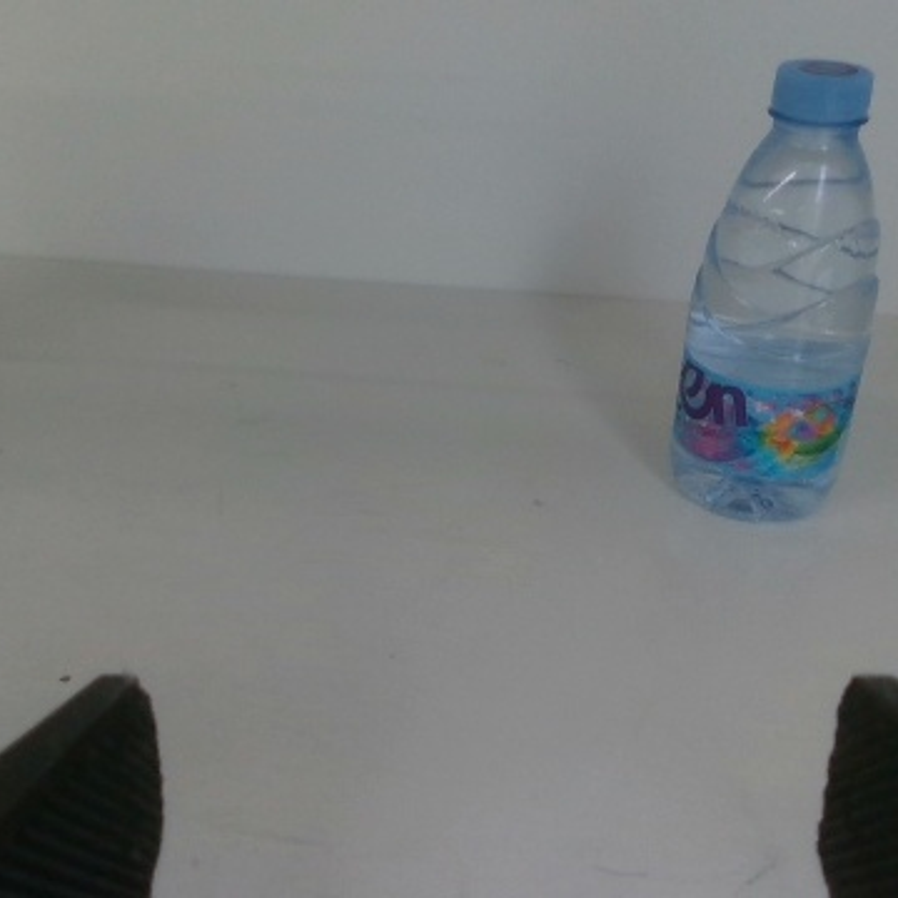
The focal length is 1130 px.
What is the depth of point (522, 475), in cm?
46.8
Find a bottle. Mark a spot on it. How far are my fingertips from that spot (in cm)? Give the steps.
Where the fingertips would meet: at (500, 751), depth ≈ 11.9 cm
Bottle: at (784, 285), depth ≈ 38.5 cm
Ahead = object depth − fingertip depth = 38.5 − 11.9 = 26.6 cm
Right of the fingertips ≈ 11.1 cm
Down from the fingertips ≈ -8.8 cm
Straight-line distance = √(ahead² + right² + down²) = √(26.6² + 11.1² + (-8.8)²) = 30.1 cm
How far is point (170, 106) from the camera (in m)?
0.612
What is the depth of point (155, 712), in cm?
34.5
